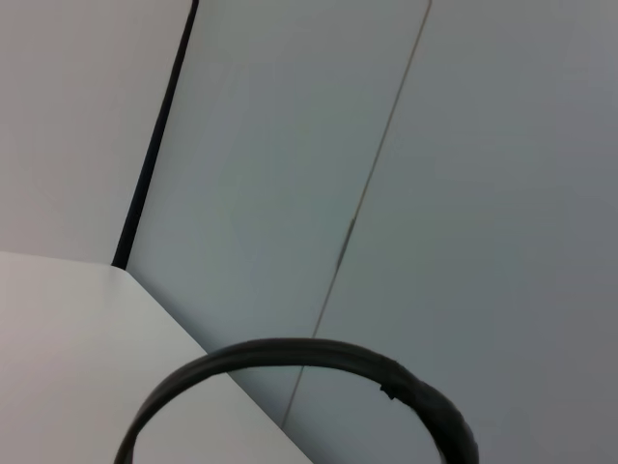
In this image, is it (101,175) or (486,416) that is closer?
(486,416)

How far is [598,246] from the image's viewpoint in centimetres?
36.3

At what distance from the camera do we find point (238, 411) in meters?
0.54

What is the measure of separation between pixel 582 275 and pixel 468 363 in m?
0.10

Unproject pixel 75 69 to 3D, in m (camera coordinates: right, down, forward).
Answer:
(-0.279, -0.191, 0.688)

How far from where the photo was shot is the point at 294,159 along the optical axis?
0.59m

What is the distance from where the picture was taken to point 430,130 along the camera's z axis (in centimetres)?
47.3

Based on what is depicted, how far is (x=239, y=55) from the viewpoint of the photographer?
677 mm

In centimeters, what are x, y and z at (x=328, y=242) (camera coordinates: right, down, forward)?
(1.2, 0.8, 54.4)

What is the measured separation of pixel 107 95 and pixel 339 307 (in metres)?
0.41

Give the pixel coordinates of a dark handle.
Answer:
(290, 352)

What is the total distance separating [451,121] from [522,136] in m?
0.06

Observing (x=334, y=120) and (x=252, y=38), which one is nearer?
(x=334, y=120)

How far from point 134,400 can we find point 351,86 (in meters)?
0.34

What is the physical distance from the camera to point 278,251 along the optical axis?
595 millimetres

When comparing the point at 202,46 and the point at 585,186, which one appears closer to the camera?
the point at 585,186

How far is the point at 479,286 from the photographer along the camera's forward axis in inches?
16.59

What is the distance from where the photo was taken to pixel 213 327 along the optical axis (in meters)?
0.66
